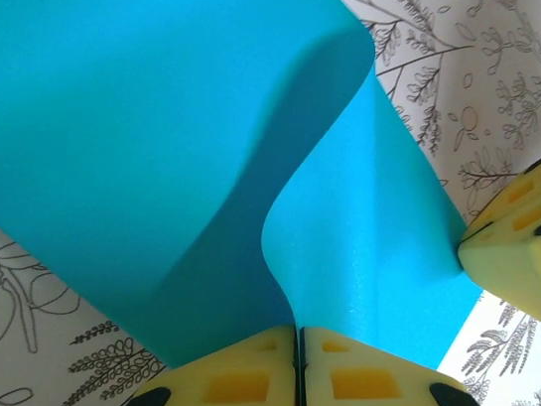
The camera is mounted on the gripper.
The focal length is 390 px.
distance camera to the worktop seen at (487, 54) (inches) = 6
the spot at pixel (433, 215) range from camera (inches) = 5
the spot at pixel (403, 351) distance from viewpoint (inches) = 5
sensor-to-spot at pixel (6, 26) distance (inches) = 3
